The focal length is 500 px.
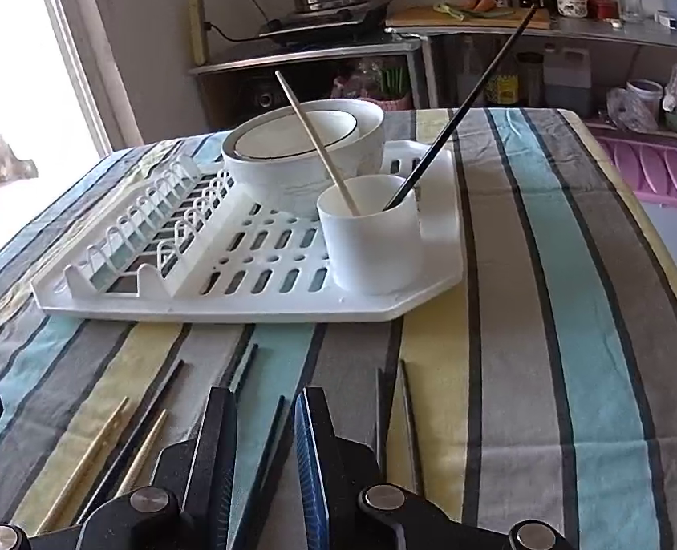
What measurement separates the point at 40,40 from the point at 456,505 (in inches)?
60.43

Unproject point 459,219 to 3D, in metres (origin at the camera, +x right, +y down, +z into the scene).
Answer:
(0.099, -0.045, 0.396)

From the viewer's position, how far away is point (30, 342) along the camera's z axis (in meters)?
0.365

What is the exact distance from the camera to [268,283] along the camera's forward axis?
375 millimetres

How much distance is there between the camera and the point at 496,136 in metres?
0.558

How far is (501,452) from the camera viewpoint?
0.236 meters

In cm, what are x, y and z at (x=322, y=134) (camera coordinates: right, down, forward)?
(-1.3, -13.9, 47.6)

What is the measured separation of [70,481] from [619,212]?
47.5 centimetres

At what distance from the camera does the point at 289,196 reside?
0.413 metres

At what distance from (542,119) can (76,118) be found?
4.220 feet

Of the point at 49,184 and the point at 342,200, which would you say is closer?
the point at 342,200

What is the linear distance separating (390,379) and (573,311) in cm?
13.7

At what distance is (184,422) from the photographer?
280 millimetres

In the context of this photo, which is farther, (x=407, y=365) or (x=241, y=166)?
(x=241, y=166)

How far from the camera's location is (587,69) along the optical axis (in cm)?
128.5

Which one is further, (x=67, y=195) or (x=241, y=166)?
(x=67, y=195)

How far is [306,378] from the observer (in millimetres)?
299
